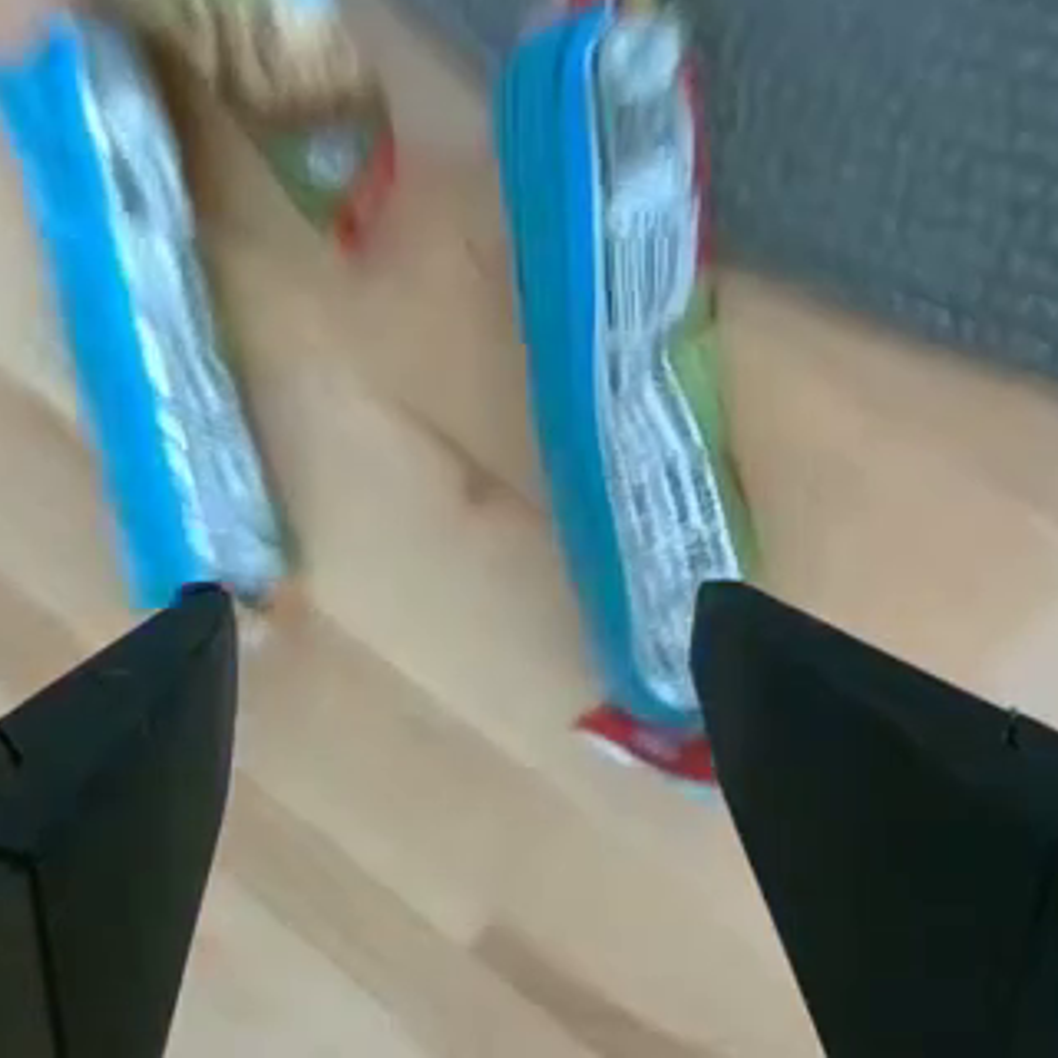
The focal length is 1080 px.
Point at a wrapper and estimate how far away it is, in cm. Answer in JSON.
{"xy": [596, 94], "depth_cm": 14.5}
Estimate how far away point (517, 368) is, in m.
0.190
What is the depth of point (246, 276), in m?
0.206
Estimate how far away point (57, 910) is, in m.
0.063
